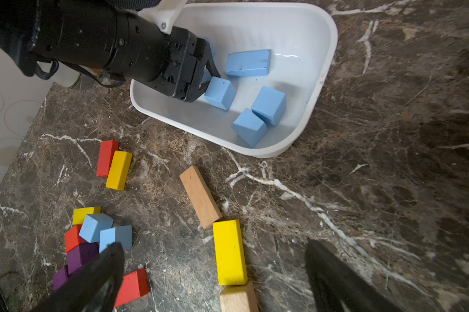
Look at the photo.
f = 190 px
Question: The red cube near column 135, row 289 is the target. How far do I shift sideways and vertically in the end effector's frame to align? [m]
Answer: left by 0.103 meters, down by 0.174 meters

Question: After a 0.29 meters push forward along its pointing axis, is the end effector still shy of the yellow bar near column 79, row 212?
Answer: no

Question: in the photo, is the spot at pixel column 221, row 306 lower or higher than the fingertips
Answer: lower

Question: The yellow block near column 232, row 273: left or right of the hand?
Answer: right

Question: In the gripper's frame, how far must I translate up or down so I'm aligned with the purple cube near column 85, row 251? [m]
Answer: down by 0.171 meters

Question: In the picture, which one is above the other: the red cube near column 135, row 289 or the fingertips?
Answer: the fingertips

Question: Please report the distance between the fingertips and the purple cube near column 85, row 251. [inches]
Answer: 11.2 inches

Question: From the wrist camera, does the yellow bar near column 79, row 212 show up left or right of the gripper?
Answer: left

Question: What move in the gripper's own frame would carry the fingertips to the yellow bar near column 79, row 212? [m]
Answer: left by 0.231 meters, down by 0.150 meters, forward by 0.171 meters

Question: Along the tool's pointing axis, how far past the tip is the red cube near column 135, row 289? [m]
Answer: 0.073 meters

